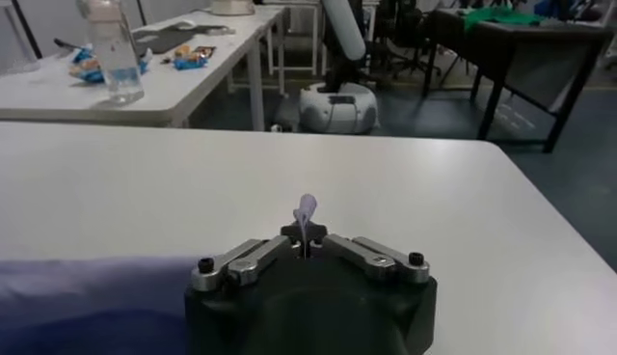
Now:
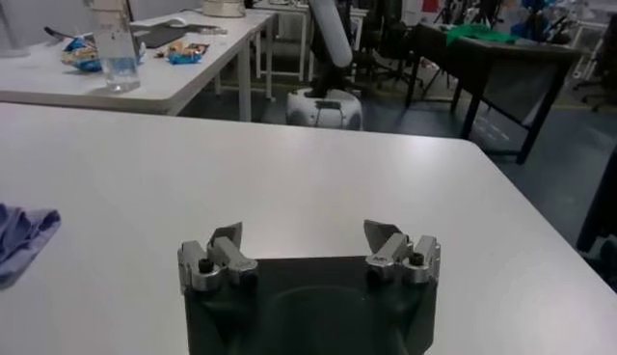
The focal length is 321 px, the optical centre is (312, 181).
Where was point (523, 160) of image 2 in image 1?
[551, 149]
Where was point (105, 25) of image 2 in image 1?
[104, 37]
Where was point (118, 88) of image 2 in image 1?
[122, 99]
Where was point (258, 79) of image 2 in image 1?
[271, 75]
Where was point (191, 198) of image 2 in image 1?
[188, 222]
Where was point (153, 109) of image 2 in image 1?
[157, 120]
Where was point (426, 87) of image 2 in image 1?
[444, 75]
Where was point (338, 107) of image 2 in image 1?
[352, 101]
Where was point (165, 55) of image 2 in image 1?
[171, 61]
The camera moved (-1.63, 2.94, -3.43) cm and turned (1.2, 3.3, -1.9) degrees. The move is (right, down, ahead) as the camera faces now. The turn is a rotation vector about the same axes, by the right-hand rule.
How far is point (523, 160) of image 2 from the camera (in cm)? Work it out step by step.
In image 1: (551, 149)
Lens distortion: small
Without the rotation = (551, 149) rotated by (-1.2, -3.3, 1.9) degrees = (524, 164)
Parallax in y = 164 − 160 = 4 px, too small to triangulate
Depth by eye ≈ 225.4 cm
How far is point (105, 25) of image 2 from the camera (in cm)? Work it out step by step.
In image 1: (104, 37)
Lens distortion: small
Without the rotation = (104, 37) rotated by (-1.2, -3.3, 1.9) degrees = (84, 32)
Parallax in x = 84 − 105 = -21 px
Pixels from centre = 84 − 312 = -228 px
Depth = (focal length × move right − pixels from centre × move ahead) / parallax = (321 × (-1.63) − (-228) × (-3.43)) / (-21) = (-523.23 − 782.04) / (-21) = -1305.27 / (-21) = 62.2 cm
